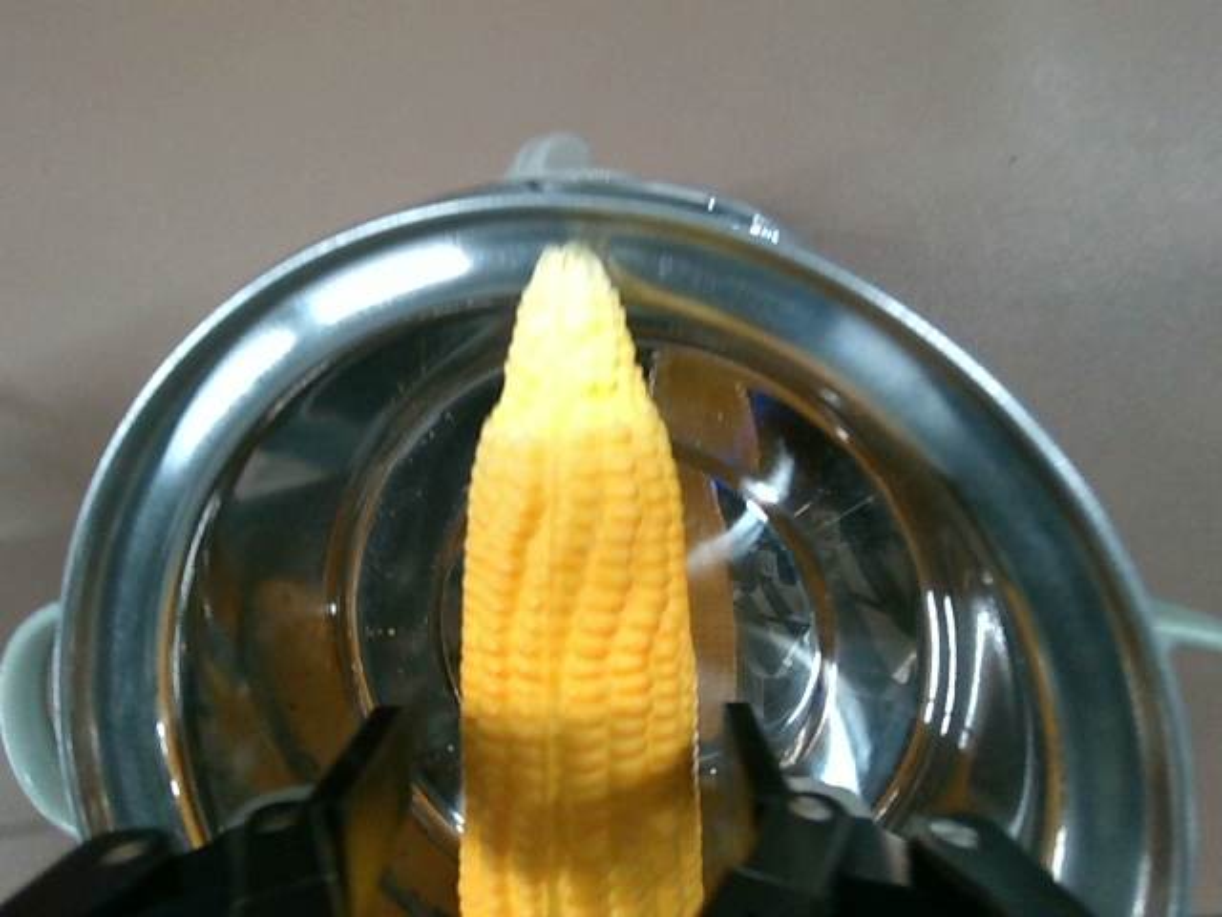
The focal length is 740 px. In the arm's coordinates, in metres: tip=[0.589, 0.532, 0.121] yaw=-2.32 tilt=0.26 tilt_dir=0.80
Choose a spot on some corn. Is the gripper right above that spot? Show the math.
Corn: pixel (579, 660)
Where the gripper would land: (567, 730)
Gap right in the picture ≈ 0.009 m
Gap up in the picture ≈ 0.024 m
Picture right, in the arm's axes = (cos(yaw), sin(yaw)) = (cos(-2.32), sin(-2.32)) = (-0.681, -0.732)
Picture up, in the arm's axes = (-sin(yaw), cos(yaw)) = (0.732, -0.681)
Move = gap right · picture right + gap up · picture up = 0.009 · (-0.681, -0.732) + 0.024 · (0.732, -0.681) = (0.011, -0.023) m
Target = tip + move = (0.589, 0.532) + (0.011, -0.023) = (0.600, 0.509) m
Distance to move = √(0.011² + (-0.023)²) = 0.025 m
Lined up (within 0.02 m)? 0.025 ≥ 0.02, so no
